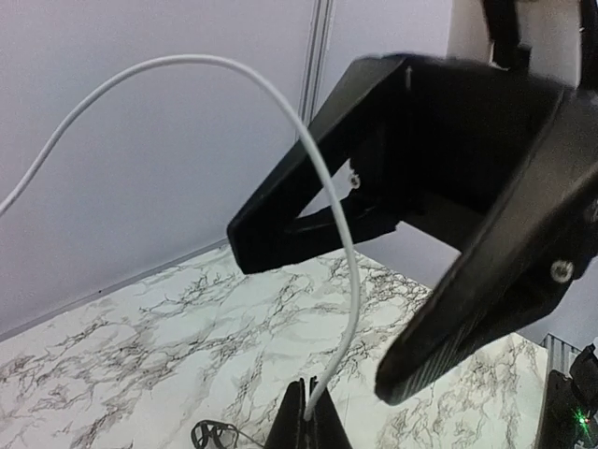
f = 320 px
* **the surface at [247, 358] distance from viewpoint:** 43 centimeters.
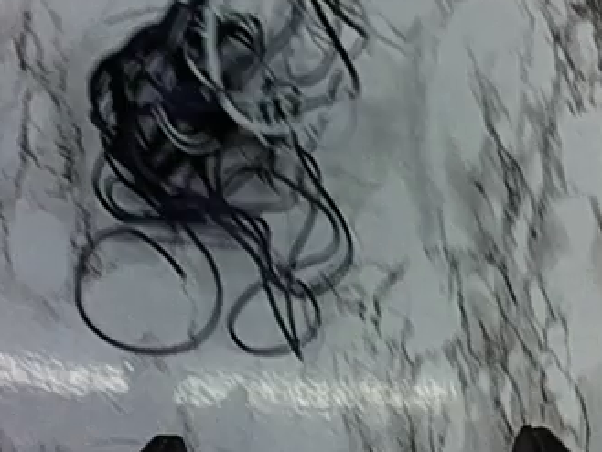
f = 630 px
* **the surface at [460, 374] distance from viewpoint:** 27 centimeters.
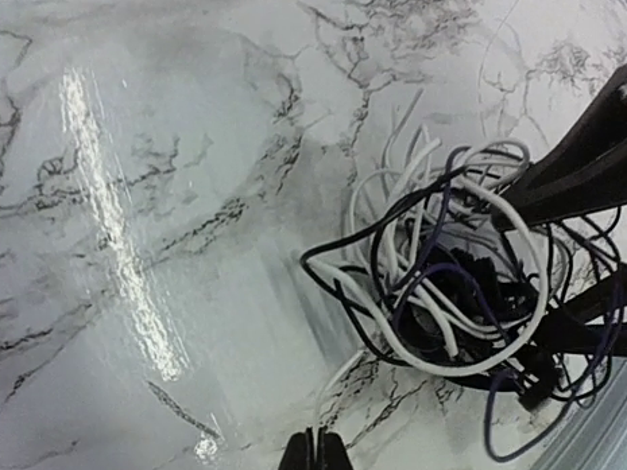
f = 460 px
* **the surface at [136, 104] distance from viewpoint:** 14 centimeters.
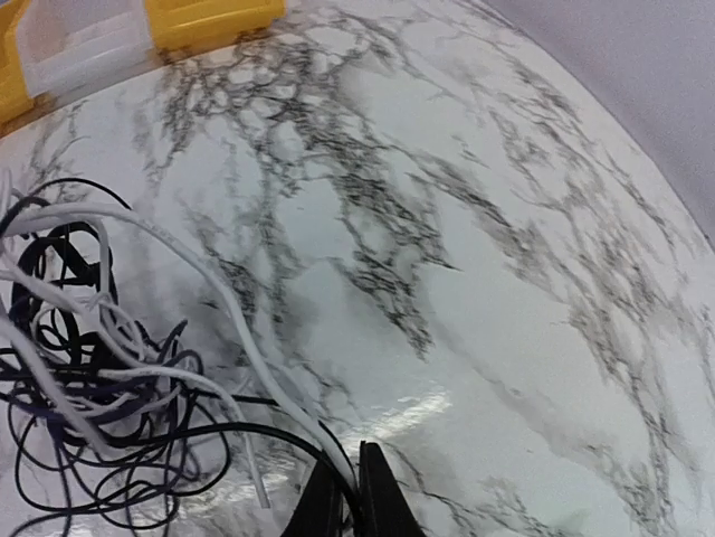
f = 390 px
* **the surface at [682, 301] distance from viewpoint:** 22 centimeters.
